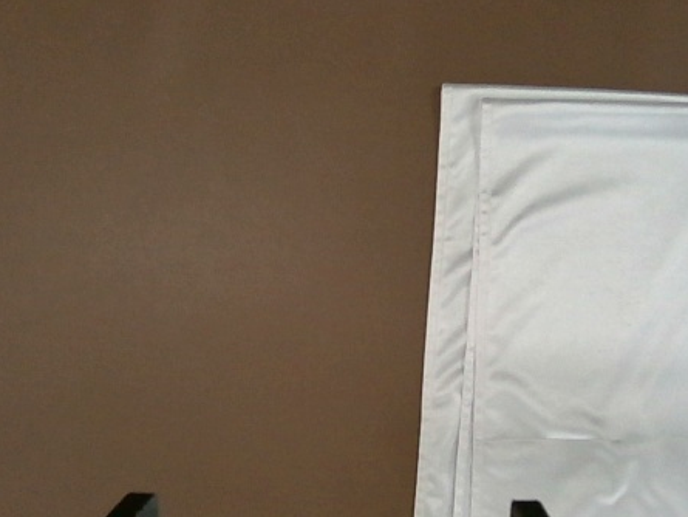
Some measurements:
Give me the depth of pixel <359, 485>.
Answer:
The camera is separated from pixel <359, 485> by 61.7 cm.
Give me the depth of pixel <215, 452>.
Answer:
The camera is separated from pixel <215, 452> by 62.7 cm.
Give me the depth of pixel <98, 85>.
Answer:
The camera is separated from pixel <98, 85> by 65.8 cm.
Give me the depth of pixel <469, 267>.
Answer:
The camera is separated from pixel <469, 267> by 62.3 cm.
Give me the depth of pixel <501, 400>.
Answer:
The camera is separated from pixel <501, 400> by 61.3 cm.
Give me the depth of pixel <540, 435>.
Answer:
The camera is separated from pixel <540, 435> by 60.9 cm.
